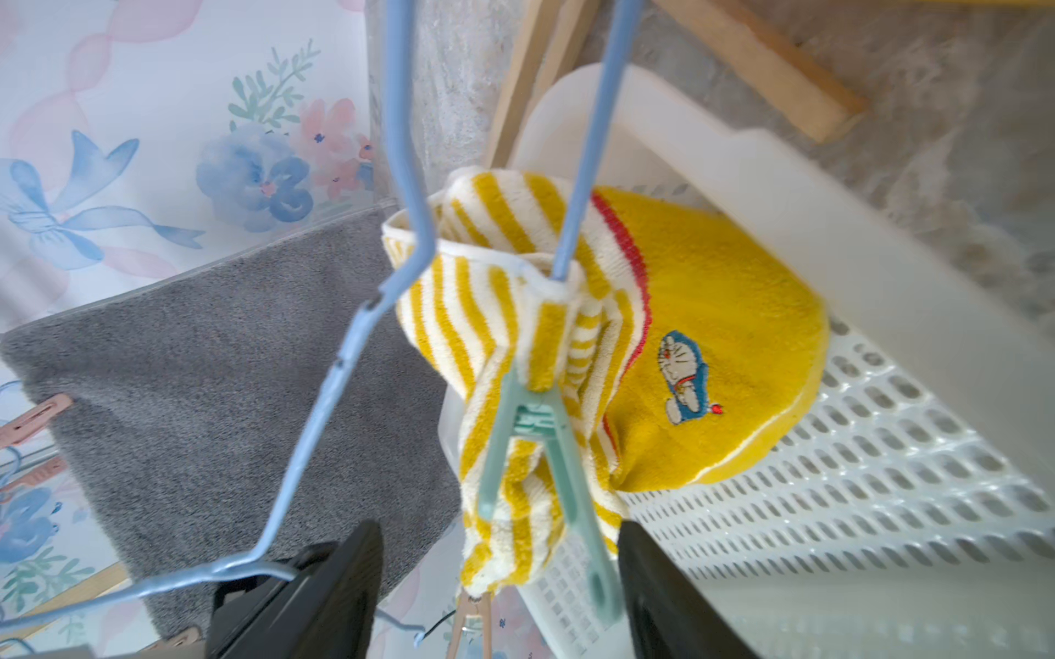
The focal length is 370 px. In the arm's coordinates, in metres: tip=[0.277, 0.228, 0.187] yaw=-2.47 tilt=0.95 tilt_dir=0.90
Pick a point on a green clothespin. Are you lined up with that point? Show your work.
Green clothespin: pixel (533, 415)
Going straight down, the gripper lands at: (755, 344)
Gap right in the picture ≈ -0.021 m
Gap up in the picture ≈ 0.009 m (measured in the arm's xy plane; from this camera angle, the point appears below the landing spot)
Picture right, in the arm's axes = (cos(yaw), sin(yaw)) = (cos(-2.47), sin(-2.47)) = (-0.783, -0.622)
Picture up, in the arm's axes = (-sin(yaw), cos(yaw)) = (0.622, -0.783)
Move = gap right × picture right + gap up × picture up = -0.021 × (-0.783, -0.622) + 0.009 × (0.622, -0.783) = (0.022, 0.006) m
Target = tip + move = (0.277, 0.228) + (0.022, 0.006) = (0.299, 0.234) m
Length of the move = √(0.022² + 0.006²) = 0.023 m
Lined up (within 0.02 m)? 0.023 ≥ 0.02, so no
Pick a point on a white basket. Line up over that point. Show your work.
White basket: pixel (877, 545)
Going straight down, the gripper lands at: (755, 344)
Gap right in the picture ≈ 0.074 m
Gap up in the picture ≈ -0.088 m
Picture right, in the arm's axes = (cos(yaw), sin(yaw)) = (cos(-2.47), sin(-2.47)) = (-0.783, -0.622)
Picture up, in the arm's axes = (-sin(yaw), cos(yaw)) = (0.622, -0.783)
Move = gap right × picture right + gap up × picture up = 0.074 × (-0.783, -0.622) + (-0.088) × (0.622, -0.783) = (-0.113, 0.023) m
Target = tip + move = (0.277, 0.228) + (-0.113, 0.023) = (0.164, 0.251) m
Length of the move = √((-0.113)² + 0.023²) = 0.115 m
Already lined up (within 0.02 m)? 0.115 ≥ 0.02, so no
